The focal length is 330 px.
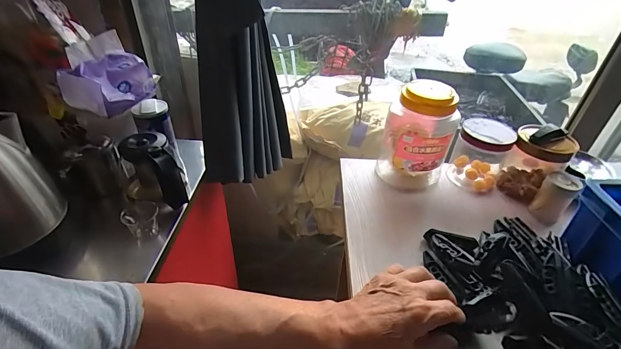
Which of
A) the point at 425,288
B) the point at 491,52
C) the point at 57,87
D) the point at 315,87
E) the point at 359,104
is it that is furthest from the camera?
the point at 491,52

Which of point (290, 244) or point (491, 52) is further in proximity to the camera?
point (491, 52)

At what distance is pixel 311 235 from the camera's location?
1404 millimetres

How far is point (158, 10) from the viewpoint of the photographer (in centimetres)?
69.3

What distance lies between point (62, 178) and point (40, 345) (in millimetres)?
388

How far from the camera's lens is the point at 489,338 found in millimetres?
363

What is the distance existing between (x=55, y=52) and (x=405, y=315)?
25.15 inches

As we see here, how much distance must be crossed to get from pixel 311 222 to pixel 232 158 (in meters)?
0.764

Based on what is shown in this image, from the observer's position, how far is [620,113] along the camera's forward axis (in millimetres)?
695

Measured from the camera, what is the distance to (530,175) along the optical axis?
591 millimetres

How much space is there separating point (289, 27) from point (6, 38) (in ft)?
1.903

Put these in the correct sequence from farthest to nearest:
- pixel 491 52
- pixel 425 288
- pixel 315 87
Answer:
pixel 491 52 > pixel 315 87 > pixel 425 288

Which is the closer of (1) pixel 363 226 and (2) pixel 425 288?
(2) pixel 425 288

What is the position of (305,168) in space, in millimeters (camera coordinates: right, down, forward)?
(-19, -24, 1284)

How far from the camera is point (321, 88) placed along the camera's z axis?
1.323 metres

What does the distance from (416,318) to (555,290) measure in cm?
17.4

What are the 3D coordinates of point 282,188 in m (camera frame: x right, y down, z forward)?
(-0.107, 0.053, 1.248)

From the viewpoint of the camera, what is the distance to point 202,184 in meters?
0.683

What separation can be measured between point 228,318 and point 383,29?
827 millimetres

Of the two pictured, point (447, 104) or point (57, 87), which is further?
point (57, 87)

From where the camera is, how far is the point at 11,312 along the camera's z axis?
23.2cm

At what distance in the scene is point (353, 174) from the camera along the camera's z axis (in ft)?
1.987

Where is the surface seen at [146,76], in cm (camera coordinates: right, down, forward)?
(-29.3, -17.5, 58.9)
